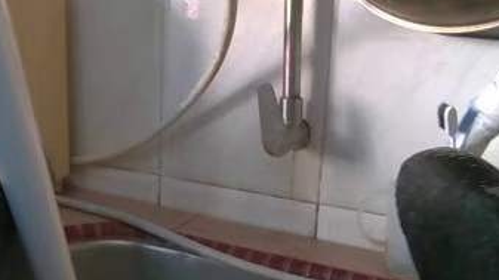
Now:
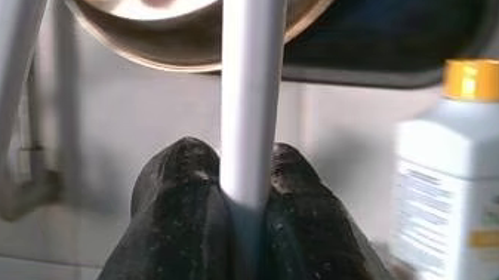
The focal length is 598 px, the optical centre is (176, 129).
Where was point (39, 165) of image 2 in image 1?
[296, 112]
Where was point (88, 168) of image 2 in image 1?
[335, 119]
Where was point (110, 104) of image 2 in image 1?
[362, 63]
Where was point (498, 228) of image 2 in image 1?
out of view
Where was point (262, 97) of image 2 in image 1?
moved
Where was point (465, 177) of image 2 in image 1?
out of view
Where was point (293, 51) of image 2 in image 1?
out of view
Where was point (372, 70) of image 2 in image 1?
out of view
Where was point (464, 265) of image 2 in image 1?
out of view
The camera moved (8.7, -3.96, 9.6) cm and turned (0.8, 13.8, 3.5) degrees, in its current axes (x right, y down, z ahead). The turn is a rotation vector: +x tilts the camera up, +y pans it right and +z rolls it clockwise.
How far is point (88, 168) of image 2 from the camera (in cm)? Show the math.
In image 1: (335, 119)
Lens distortion: small
Without the rotation = (335, 119) rotated by (-0.8, -13.8, -3.5) degrees = (187, 123)
Parallax in x = 187 - 88 = 99 px
Pixels from centre = 187 - 176 = 11 px
Depth = (focal length * move right - pixels from centre * move ahead) / parallax = (598 * 8.7 - 11 * 9.6) / 99 = (5202.6 - 105.6) / 99 = 5097 / 99 = 51.5 cm
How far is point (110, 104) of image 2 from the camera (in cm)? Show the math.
In image 1: (362, 63)
Lens distortion: small
Without the rotation = (362, 63) rotated by (-0.8, -13.8, -3.5) degrees = (208, 68)
Parallax in x = 208 - 110 = 98 px
Pixels from centre = 208 - 176 = 32 px
Depth = (focal length * move right - pixels from centre * move ahead) / parallax = (598 * 8.7 - 32 * 9.6) / 98 = (5202.6 - 307.2) / 98 = 4895.4 / 98 = 50.0 cm
